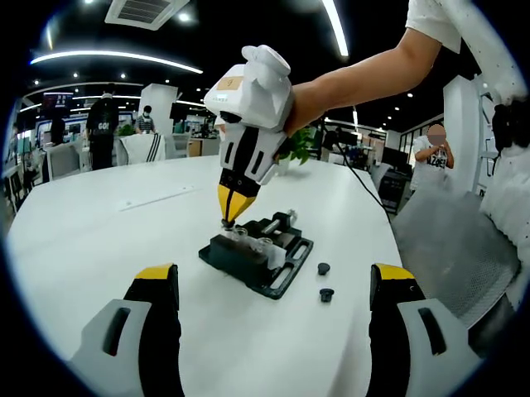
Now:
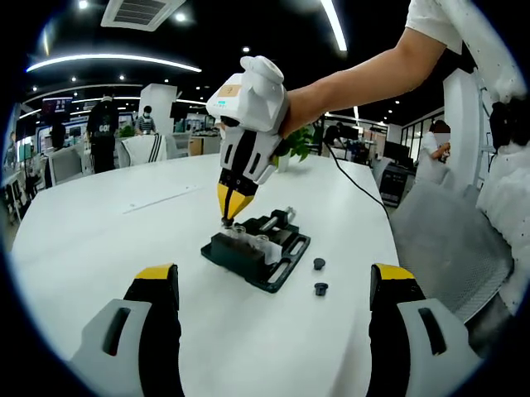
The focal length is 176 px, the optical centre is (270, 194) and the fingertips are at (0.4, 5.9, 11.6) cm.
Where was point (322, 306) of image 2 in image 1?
[327, 313]
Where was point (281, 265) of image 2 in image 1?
[284, 269]
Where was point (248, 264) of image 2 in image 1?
[250, 268]
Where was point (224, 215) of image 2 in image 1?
[224, 216]
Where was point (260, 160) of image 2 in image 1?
[263, 159]
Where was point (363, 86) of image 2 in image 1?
[367, 82]
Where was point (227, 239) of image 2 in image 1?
[227, 241]
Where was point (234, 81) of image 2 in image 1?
[236, 72]
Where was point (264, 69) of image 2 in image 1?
[269, 59]
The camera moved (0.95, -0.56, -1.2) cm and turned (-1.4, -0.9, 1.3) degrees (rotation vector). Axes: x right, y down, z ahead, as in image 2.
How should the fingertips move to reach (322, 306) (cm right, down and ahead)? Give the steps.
Match in image 1: (327, 313)
Lens distortion: too large to triangulate
Depth by eye ≈ 19.5 cm
Right of the camera ≈ 7.1 cm
Down from the camera ≈ 15.4 cm
From the fingertips = (right, down, depth) - fingertips = (7.1, 15.4, 19.5) - (0.4, 5.9, 11.6) = (6.7, 9.5, 7.9) cm
Between the fingers? no
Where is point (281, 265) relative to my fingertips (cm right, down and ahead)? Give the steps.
Match in image 1: (284, 269)
Lens distortion: small
With the camera's turn undone = (284, 269) rotated by (1.4, 0.9, -1.3) degrees = (288, 264)
Disparity in x = 288 - 281 = 7 px, too small to triangulate
Depth by eye ≈ 27.0 cm
Right of the camera ≈ 1.8 cm
Down from the camera ≈ 11.6 cm
From the fingertips = (right, down, depth) - fingertips = (1.8, 11.6, 27.0) - (0.4, 5.9, 11.6) = (1.4, 5.7, 15.4) cm
Between the fingers? no
